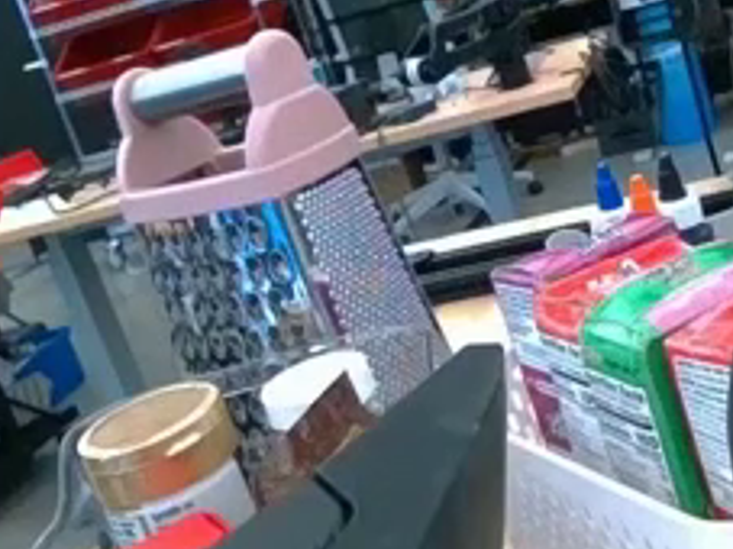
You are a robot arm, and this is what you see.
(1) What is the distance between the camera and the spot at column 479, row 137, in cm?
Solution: Its depth is about 245.0 cm.
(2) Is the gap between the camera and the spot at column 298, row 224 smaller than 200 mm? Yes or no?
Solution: no
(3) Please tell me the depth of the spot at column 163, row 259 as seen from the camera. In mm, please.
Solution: It's 534 mm away.
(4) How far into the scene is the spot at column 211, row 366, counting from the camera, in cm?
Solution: Roughly 54.1 cm from the viewpoint.
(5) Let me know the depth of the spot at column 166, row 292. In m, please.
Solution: Looks like 0.543 m.
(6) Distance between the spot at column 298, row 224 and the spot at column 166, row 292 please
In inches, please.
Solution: Close to 3.7 in.
